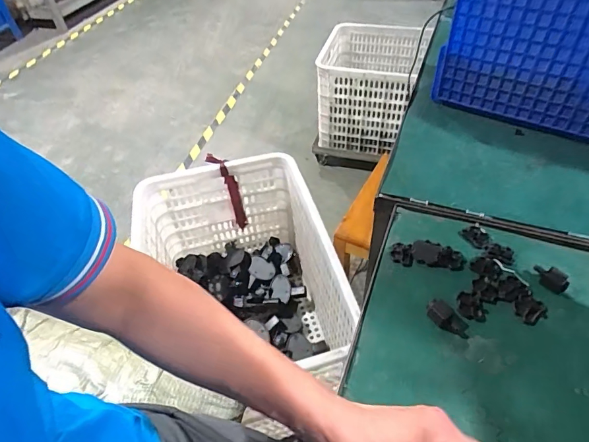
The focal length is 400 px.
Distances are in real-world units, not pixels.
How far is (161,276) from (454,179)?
435 millimetres

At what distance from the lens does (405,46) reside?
5.373 ft

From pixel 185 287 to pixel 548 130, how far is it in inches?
24.10

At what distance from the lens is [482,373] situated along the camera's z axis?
0.38 metres

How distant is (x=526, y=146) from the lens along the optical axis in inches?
25.42

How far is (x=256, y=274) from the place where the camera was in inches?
47.04

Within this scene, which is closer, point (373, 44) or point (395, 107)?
point (395, 107)

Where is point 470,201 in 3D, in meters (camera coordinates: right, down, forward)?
(0.244, -0.027, 0.552)

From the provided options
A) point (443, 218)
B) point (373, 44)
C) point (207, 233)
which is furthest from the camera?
point (373, 44)

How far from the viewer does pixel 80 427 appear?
35.4 cm

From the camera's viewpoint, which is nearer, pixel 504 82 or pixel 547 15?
pixel 547 15

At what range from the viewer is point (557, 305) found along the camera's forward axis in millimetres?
427

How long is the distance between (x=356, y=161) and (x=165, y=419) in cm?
139.7

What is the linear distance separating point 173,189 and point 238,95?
1303 millimetres

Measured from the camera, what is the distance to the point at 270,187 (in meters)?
1.18

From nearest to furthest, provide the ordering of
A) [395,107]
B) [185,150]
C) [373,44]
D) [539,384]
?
[539,384], [395,107], [373,44], [185,150]

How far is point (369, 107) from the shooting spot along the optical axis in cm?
151.3

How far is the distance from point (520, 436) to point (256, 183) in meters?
0.92

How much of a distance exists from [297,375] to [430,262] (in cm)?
23.4

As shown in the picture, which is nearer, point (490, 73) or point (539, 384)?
point (539, 384)

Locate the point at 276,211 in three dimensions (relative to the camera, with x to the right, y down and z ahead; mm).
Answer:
(-59, -31, 1258)

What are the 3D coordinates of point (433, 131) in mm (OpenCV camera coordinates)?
(239, -154, 685)

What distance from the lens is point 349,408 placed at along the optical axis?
293 mm
